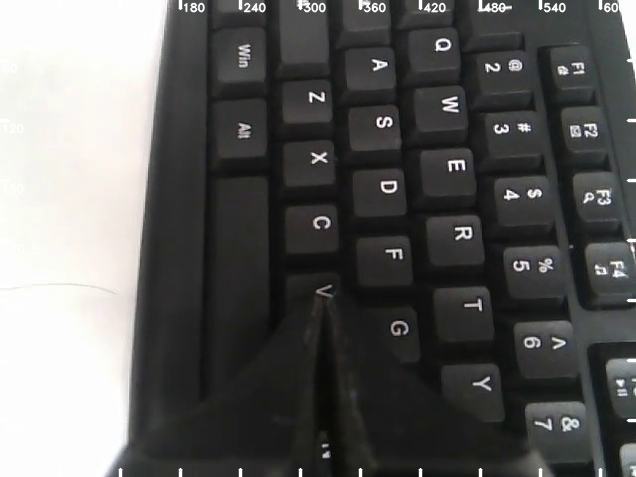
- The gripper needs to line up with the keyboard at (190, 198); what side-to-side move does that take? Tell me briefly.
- Best guess: 38 mm left.
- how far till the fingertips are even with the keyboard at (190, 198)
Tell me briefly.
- Looks like 35 mm.
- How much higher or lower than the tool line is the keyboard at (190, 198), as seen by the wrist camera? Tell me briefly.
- Should be 30 mm up.
